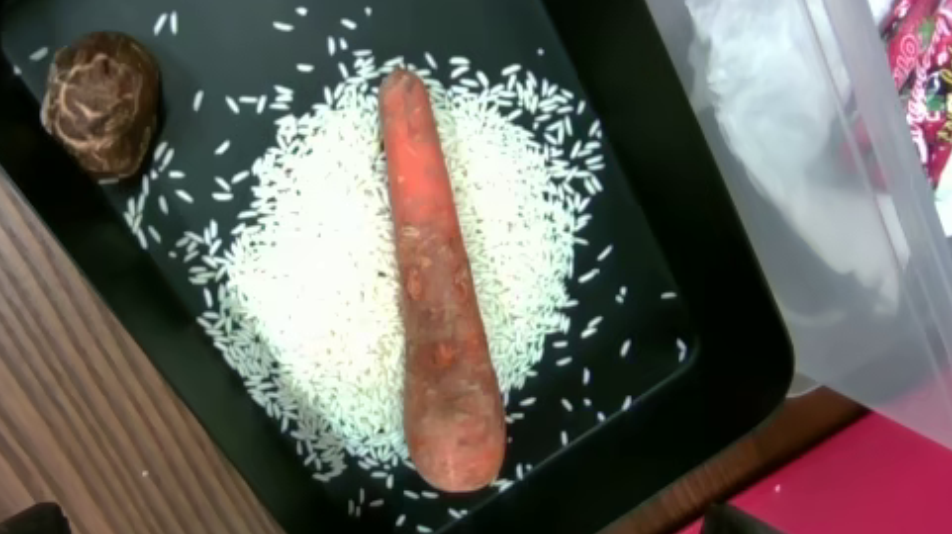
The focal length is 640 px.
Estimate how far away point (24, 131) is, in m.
0.196
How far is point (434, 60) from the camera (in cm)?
22.5
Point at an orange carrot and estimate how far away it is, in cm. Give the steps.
Location: (456, 426)
Edge pixels: (426, 89), (460, 491)
Span in pixels = sqrt((460 - 426)^2 + (491 - 89)^2) = 403 px
Actual span ≈ 13.7 cm
Depth = focal length * actual span / span in pixels = 640 * 13.7 / 403 = 21.8 cm
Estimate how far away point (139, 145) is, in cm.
20.2
